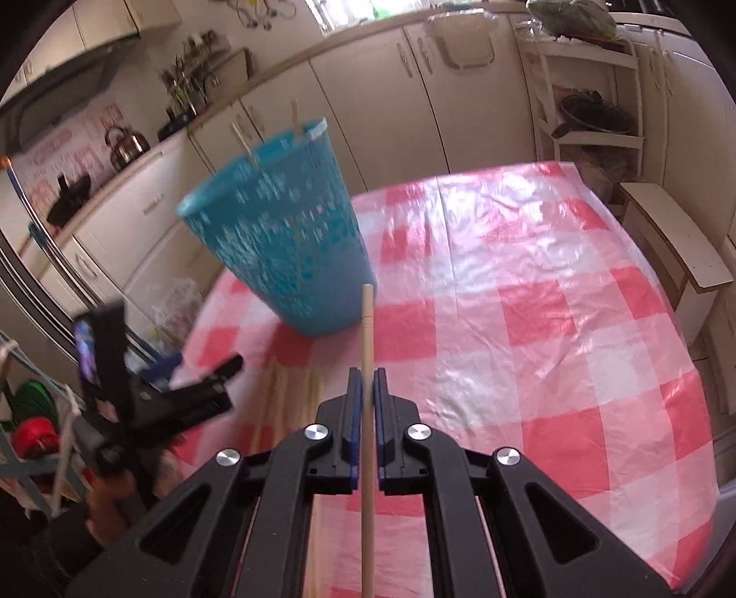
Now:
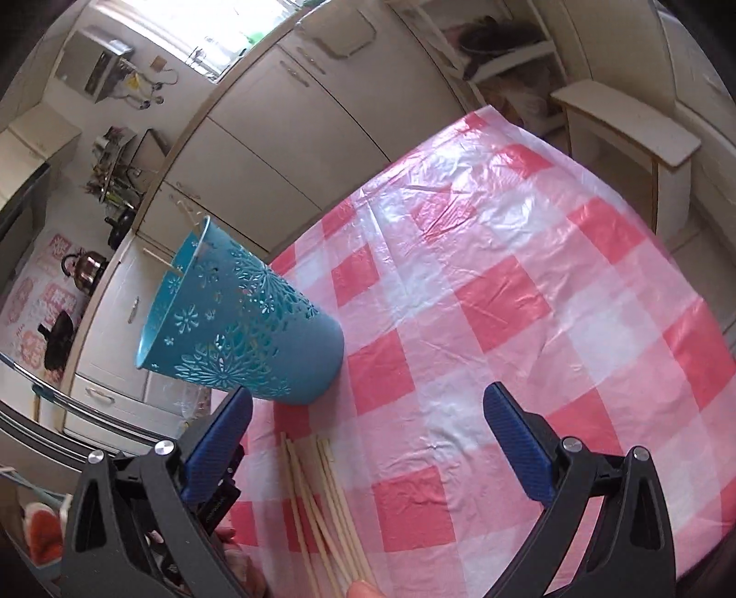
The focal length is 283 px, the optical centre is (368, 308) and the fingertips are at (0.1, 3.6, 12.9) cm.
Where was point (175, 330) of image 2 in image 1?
[253, 191]
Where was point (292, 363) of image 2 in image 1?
[329, 285]
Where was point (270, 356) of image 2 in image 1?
[319, 265]
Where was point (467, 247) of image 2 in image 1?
[520, 259]
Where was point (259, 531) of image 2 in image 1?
[200, 450]
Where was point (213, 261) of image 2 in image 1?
[319, 154]
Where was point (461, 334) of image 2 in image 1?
[494, 324]
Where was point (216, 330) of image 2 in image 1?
[290, 211]
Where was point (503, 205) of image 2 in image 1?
[560, 240]
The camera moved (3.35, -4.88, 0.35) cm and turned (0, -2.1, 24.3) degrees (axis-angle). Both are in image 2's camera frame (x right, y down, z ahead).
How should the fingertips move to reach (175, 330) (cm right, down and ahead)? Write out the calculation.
Match in image 1: (253, 191)
Lens distortion: too large to triangulate
Estimated depth ≈ 13.9 cm
Right of the camera ≈ -11.5 cm
Down from the camera ≈ 1.3 cm
Offset = (right, down, depth) − fingertips = (-11.5, 1.3, 13.9) − (0.1, 3.6, 12.9) = (-11.6, -2.3, 1.0) cm
Between the fingers? no
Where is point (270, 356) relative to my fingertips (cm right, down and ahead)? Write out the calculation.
Match in image 1: (319, 265)
Lens distortion: small
With the camera's turn undone = (319, 265) rotated by (0, 2.1, -24.3) degrees = (316, 287)
Parallax in y = 287 − 356 = -69 px
Pixels from centre = 287 − 308 = -21 px
Depth = (focal length × move down − pixels from centre × move ahead) ÷ parallax = (283 × (-4.88) − (-21) × 0.35) ÷ (-69) = (-1381.04 − (-7.35)) ÷ (-69) = -1373.69 ÷ (-69) = 19.9 cm
Right of the camera ≈ -7.2 cm
Down from the camera ≈ 3.6 cm
Offset = (right, down, depth) − fingertips = (-7.2, 3.6, 19.9) − (0.1, 3.6, 12.9) = (-7.3, 0.0, 7.0) cm
Between the fingers? no
